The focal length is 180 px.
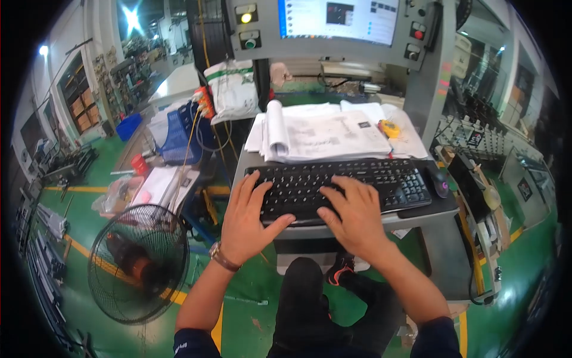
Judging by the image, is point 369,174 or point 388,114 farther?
point 388,114

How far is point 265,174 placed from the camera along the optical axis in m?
0.406

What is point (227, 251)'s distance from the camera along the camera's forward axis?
294mm

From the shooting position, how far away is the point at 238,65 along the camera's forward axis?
64.1cm

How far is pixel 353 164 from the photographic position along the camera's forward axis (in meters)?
0.414

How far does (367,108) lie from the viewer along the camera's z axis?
0.614m

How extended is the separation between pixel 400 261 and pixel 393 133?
40.3 centimetres

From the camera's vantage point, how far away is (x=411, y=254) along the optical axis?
115.5 centimetres

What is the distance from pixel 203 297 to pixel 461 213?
1301mm

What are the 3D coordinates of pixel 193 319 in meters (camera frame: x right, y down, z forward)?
(-0.208, 0.297, 0.268)

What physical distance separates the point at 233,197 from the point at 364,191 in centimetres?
25.0

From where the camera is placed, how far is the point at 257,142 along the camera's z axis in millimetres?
493

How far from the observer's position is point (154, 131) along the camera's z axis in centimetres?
77.8

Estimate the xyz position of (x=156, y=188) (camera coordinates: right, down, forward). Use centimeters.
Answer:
(-65.9, 3.8, 72.8)

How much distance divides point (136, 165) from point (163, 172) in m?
0.202

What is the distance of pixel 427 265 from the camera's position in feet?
3.460

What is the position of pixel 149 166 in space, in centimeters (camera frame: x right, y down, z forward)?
(-83.3, -8.2, 84.2)

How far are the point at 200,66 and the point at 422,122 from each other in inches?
37.21

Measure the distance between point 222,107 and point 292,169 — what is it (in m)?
0.459
